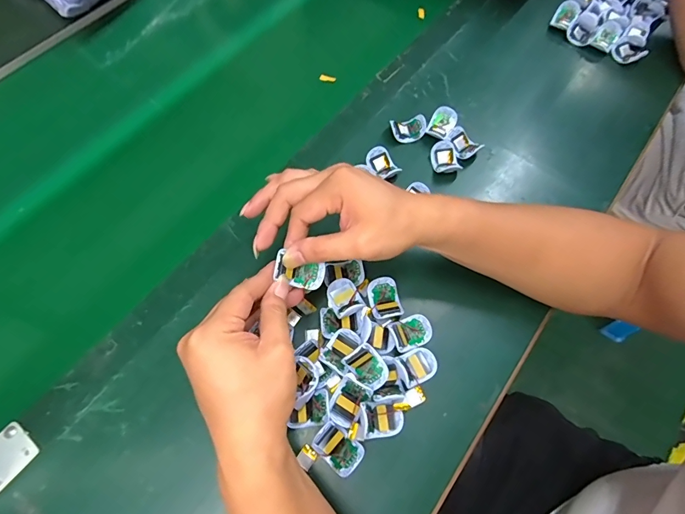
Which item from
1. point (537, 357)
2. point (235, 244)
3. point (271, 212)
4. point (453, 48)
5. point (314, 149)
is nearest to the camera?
point (271, 212)

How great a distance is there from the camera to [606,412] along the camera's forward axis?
3.678 feet

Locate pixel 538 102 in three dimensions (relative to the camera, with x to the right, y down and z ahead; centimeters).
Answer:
(26.6, -21.0, 53.8)

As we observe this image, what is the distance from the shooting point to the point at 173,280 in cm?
41.0

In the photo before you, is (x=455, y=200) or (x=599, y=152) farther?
(x=599, y=152)

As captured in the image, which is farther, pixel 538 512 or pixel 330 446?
pixel 538 512

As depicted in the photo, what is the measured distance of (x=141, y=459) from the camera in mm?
347

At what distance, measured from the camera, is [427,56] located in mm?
555

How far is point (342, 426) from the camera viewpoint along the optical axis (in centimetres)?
35.0

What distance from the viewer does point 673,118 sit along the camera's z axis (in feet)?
2.32

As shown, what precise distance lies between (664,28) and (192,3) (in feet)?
2.68

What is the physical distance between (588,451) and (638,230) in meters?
0.28

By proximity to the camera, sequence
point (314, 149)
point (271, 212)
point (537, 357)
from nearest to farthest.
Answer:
point (271, 212), point (314, 149), point (537, 357)

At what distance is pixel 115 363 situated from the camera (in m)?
0.37

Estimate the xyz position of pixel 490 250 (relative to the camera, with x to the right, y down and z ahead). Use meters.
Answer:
(0.134, -0.006, 0.357)

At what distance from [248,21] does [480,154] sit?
3.649 feet

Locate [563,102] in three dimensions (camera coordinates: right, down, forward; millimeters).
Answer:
(304, -213, 544)

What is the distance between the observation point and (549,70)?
22.32 inches

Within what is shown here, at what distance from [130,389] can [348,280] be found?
0.746 feet

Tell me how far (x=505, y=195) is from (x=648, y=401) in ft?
3.42

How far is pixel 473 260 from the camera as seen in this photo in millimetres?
368

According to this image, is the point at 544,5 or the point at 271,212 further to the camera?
the point at 544,5

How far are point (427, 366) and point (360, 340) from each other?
0.07m
